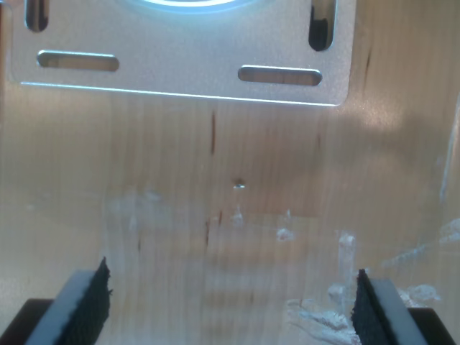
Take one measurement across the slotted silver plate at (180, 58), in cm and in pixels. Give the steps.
True span ≈ 12.9 cm
Edges: (11, 53), (351, 53)
Span in the image = 351 - 11 = 340 px
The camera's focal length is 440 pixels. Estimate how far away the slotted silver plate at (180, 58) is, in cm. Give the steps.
Distance from the camera = focal length × true span / span in the image = 440 × 12.9 / 340 = 16.7 cm
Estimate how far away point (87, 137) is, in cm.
17.7
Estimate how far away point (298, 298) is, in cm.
17.9
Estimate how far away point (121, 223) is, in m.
0.180
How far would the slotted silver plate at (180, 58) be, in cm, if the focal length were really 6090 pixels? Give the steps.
Distance from the camera = focal length × true span / span in the image = 6090 × 12.9 / 340 = 231.1 cm
